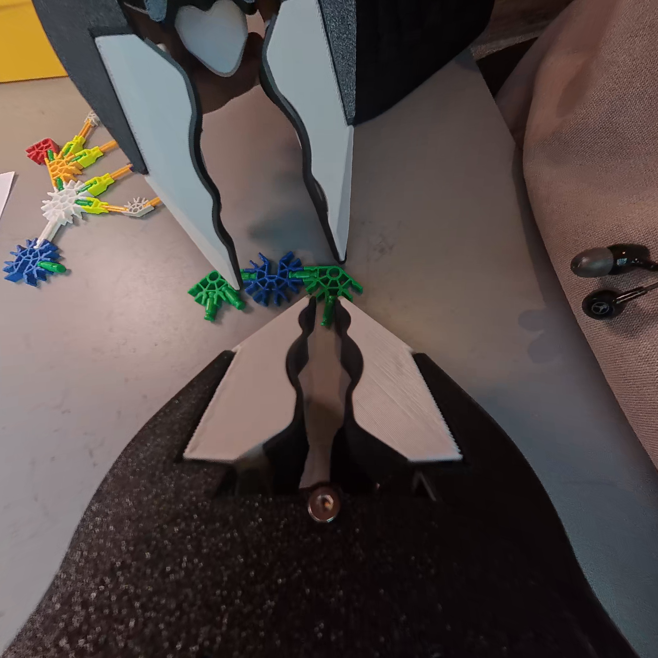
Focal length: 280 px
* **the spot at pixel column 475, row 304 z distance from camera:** 15.3 cm
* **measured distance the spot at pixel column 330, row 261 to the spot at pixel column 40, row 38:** 33.4 cm
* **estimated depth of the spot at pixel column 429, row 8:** 19.8 cm
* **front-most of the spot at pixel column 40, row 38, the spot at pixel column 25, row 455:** the spot at pixel column 25, row 455
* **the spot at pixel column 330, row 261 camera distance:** 17.2 cm
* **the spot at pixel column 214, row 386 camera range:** 8.3 cm
